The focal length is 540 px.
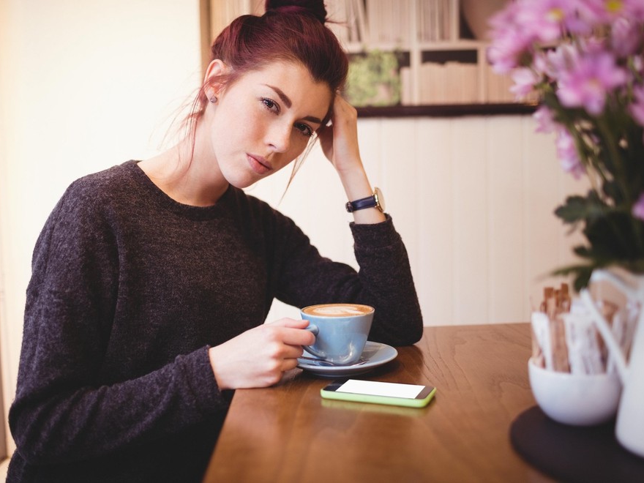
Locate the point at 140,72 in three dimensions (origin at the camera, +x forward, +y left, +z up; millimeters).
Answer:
(1774, 600, 559)

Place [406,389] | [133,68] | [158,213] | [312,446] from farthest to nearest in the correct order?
[133,68], [158,213], [406,389], [312,446]

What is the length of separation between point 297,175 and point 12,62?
1004 millimetres

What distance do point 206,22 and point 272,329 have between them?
4.70 ft

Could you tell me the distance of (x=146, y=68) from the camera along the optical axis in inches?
69.9

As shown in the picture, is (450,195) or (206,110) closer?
(206,110)

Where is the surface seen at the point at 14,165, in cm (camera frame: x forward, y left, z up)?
(176, 102, 25)

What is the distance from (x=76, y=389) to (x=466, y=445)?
1.84 ft

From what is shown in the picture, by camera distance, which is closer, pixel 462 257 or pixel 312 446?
pixel 312 446

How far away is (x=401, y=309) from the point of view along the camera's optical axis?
3.51ft

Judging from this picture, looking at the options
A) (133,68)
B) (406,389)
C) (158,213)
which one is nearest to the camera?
(406,389)

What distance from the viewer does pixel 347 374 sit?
0.79 metres

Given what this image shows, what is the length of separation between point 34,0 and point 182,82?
1.74ft

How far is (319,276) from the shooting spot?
123 centimetres

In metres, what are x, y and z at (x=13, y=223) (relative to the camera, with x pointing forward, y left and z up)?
(1.78, 1.03, 0.06)

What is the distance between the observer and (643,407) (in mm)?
474

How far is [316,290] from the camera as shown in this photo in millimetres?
1225

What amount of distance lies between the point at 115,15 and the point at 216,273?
3.85 feet

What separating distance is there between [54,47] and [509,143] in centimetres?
157

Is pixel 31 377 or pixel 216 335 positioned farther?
pixel 216 335

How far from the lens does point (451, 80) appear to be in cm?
191

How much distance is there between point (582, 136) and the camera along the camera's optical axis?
516 mm

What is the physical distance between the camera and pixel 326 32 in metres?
1.10
